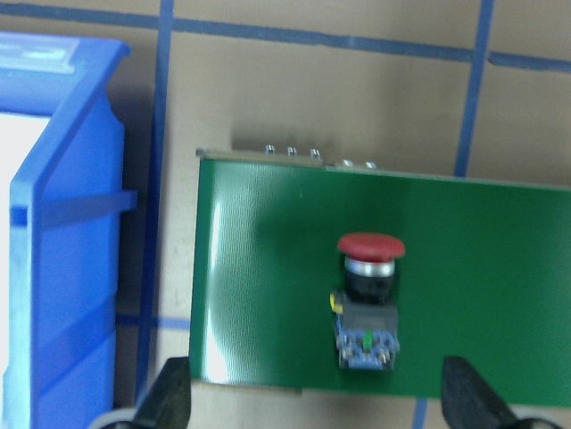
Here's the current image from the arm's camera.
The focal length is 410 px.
Comparing the point at (118, 373) and the point at (264, 346), the more distant object is the point at (118, 373).
The point at (517, 163) lies at a distance from the point at (67, 45) of about 33.5 centimeters.
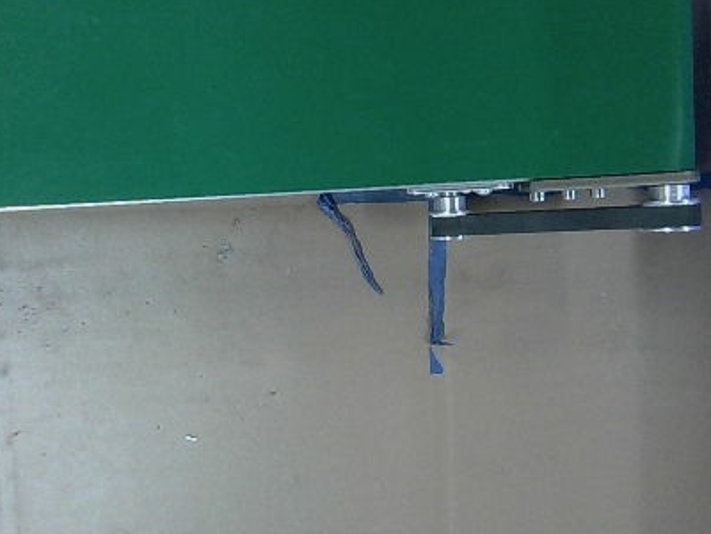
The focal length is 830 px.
Comparing the point at (486, 280) and the point at (671, 210), the more distant object is the point at (486, 280).
The point at (415, 15) lies at a distance from the point at (486, 280) of about 15.5 centimeters.
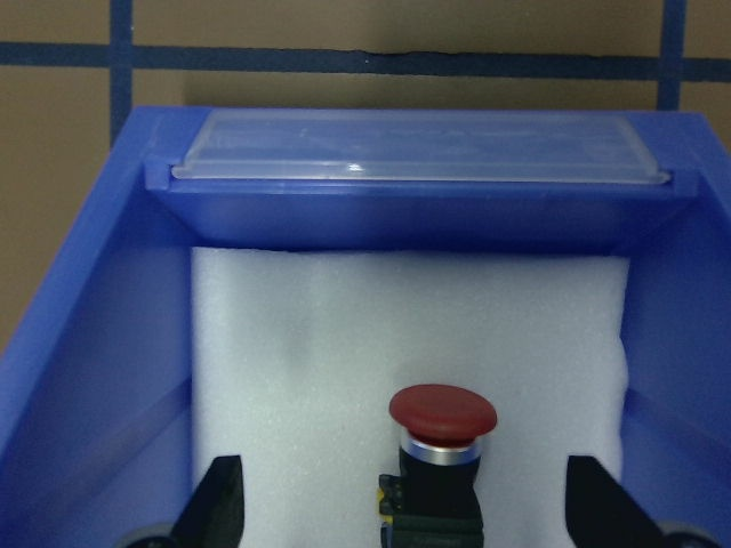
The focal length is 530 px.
Comparing the point at (80, 252) and the point at (597, 46), the more distant object is the point at (597, 46).
The point at (240, 452) lies at a distance from the point at (80, 252) of about 10.7 centimeters.
